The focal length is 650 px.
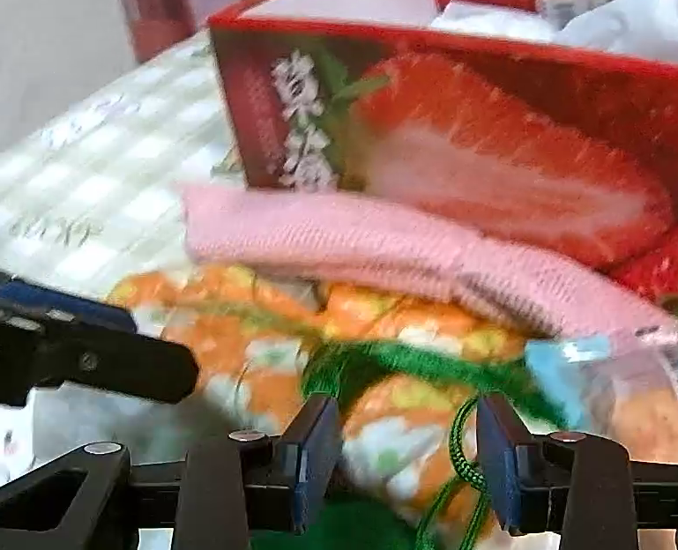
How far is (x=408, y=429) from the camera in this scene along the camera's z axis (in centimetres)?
21.5

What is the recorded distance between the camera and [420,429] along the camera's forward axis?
215mm

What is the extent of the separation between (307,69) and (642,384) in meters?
0.216

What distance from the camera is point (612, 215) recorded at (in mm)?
261

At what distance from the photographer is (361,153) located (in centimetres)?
32.8

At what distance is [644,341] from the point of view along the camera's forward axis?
0.219 metres

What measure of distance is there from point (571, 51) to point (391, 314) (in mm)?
139

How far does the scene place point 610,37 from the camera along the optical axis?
0.342 meters

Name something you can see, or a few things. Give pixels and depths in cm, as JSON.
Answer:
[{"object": "red strawberry box", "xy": [524, 157], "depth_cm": 27.1}, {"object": "pink knitted cloth", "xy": [383, 243], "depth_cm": 30.4}, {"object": "orange flowered cloth", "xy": [409, 393], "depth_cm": 22.7}]

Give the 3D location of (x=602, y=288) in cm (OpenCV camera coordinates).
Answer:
(11.0, 0.6, 26.1)

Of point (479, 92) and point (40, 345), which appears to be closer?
point (40, 345)

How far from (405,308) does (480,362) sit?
2.02 inches

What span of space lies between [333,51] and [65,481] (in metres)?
0.256

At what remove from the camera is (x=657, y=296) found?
0.269m

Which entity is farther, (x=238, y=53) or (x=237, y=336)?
(x=238, y=53)

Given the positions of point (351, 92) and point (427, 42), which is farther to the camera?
point (351, 92)

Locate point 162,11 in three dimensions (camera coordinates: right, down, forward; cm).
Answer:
(-31.6, -45.4, 105.6)

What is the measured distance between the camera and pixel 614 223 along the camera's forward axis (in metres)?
0.262
